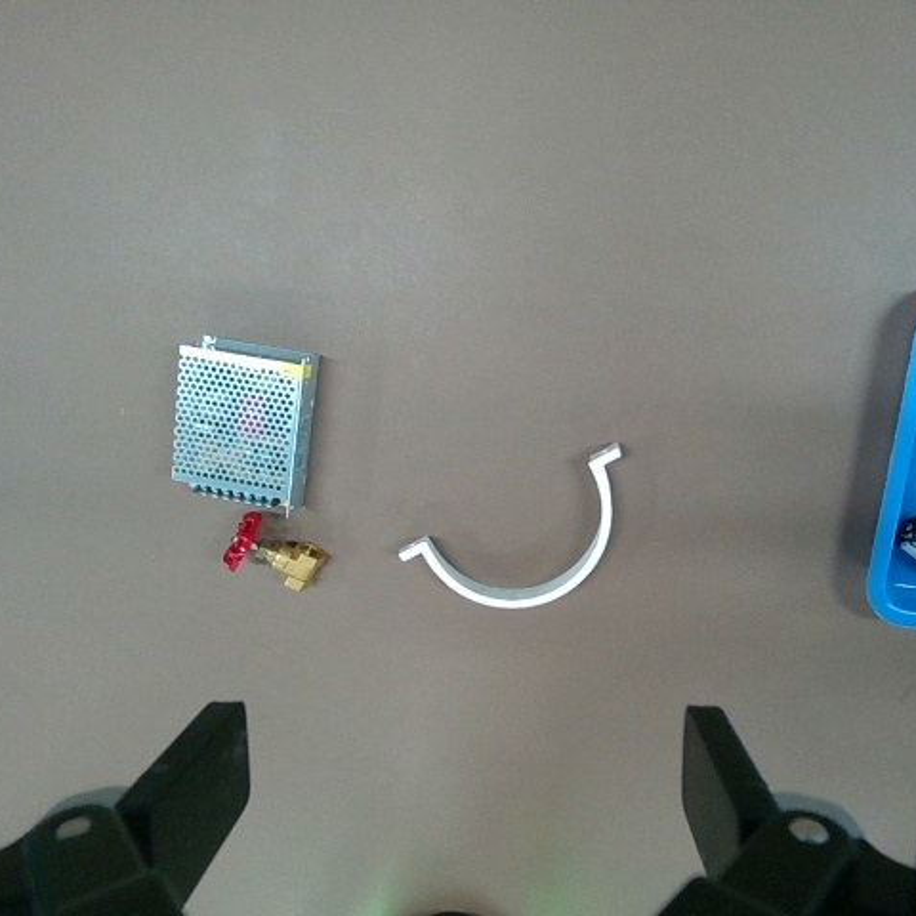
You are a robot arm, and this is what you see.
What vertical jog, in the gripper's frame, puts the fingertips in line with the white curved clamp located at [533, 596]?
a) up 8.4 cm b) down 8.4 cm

b)

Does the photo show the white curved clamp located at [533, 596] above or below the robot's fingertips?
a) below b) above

b)

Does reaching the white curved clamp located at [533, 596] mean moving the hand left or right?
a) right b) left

a)

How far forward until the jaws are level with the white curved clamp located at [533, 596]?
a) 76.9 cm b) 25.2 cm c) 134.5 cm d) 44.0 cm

d)

